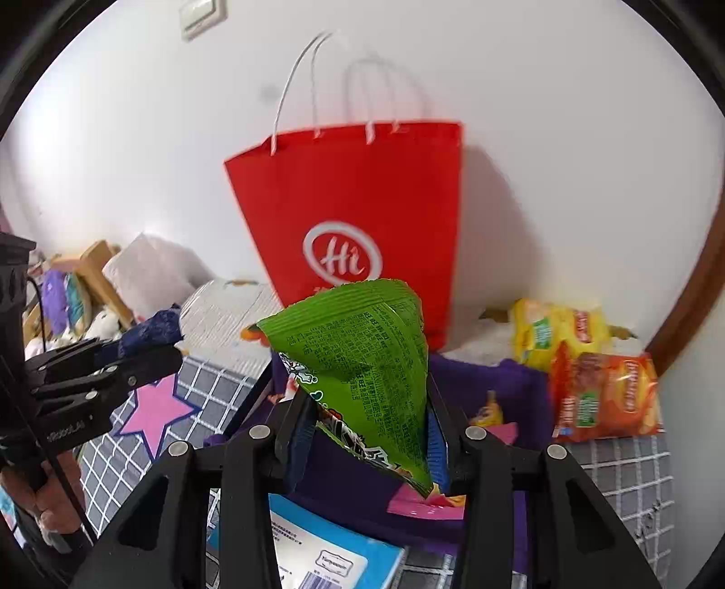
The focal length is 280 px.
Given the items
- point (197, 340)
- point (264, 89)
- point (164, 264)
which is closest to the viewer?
point (264, 89)

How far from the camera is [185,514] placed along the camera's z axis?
4.1cm

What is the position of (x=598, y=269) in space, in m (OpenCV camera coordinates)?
(0.342, -0.057, 0.308)

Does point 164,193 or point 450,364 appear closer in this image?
point 450,364

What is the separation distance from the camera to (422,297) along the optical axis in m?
0.289

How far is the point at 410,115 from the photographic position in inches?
10.13

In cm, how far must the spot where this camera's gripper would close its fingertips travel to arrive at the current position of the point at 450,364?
20.7

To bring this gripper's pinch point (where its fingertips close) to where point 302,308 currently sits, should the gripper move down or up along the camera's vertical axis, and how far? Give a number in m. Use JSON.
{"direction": "up", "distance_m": 0.037}

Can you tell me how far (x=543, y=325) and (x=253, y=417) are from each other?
1.248ft

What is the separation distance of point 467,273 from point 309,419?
0.354 metres

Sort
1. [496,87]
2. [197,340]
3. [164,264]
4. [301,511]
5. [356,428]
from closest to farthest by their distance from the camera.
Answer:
[356,428], [301,511], [496,87], [197,340], [164,264]

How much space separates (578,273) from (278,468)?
436mm

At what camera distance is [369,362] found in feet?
0.264

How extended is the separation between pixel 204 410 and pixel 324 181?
12.86 inches

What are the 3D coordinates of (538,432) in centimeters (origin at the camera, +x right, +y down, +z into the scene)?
(17.6, 12.8, 23.0)

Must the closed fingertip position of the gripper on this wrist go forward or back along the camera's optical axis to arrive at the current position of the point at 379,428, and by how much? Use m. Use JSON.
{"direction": "back", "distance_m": 0.048}

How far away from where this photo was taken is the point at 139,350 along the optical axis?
121 millimetres

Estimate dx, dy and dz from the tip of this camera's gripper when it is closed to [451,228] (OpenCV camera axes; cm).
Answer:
(6.9, -10.4, 9.3)

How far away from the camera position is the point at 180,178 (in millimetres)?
388

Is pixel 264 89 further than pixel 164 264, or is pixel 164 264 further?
pixel 164 264

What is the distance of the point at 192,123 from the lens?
30.5 cm

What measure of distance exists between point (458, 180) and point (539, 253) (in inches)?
8.62

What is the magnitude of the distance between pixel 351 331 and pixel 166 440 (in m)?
0.380

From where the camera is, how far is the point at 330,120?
28.1 centimetres

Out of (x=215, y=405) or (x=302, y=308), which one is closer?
(x=302, y=308)

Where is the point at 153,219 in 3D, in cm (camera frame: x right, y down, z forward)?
(-50.0, -20.7, 48.5)

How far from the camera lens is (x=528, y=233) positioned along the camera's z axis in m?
0.316
